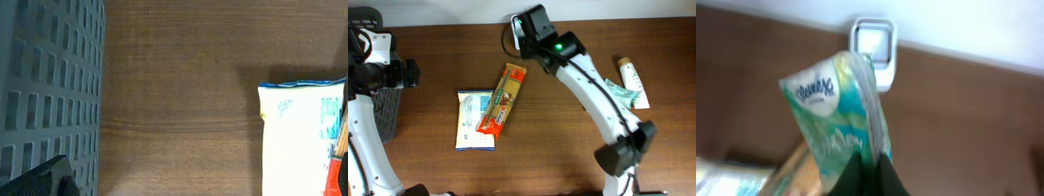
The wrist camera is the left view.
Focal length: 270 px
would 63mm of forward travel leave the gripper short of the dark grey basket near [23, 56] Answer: yep
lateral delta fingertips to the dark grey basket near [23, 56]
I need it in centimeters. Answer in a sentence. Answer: The left/right displacement of the dark grey basket near [23, 56] relative to the tool tip is 13.6cm left.
